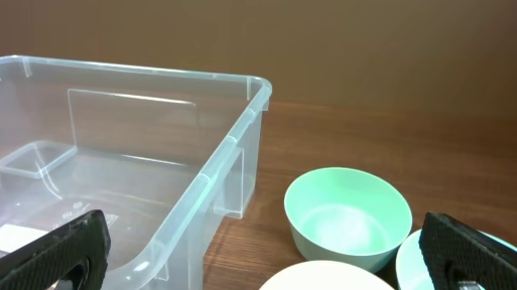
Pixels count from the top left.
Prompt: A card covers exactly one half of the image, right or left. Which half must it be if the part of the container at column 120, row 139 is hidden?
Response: left

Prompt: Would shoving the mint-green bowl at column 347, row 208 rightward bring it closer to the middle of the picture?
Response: no

